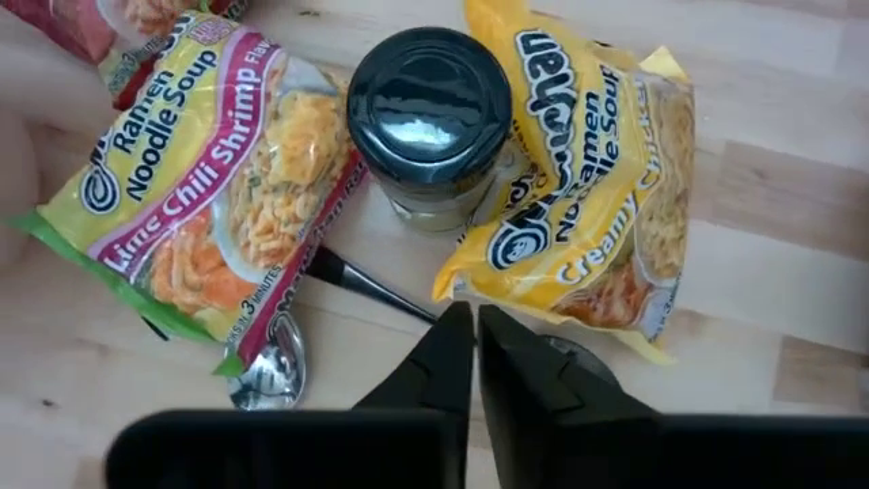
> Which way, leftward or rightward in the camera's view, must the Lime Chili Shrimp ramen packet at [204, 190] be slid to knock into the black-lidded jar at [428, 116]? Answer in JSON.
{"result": "rightward"}
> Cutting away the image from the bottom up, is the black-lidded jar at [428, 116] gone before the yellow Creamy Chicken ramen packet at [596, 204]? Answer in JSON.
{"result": "no"}
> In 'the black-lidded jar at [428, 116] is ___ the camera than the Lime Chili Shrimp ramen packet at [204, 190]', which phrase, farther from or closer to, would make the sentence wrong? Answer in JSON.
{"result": "farther from"}
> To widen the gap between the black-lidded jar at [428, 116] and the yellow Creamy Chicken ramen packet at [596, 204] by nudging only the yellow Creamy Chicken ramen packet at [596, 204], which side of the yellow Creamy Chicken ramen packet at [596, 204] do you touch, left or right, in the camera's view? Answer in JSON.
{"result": "left"}
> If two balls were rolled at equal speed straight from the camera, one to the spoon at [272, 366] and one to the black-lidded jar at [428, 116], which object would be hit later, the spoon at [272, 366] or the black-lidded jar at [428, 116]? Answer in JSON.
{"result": "the spoon"}
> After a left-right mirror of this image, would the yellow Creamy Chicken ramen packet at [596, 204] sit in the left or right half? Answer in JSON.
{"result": "left"}
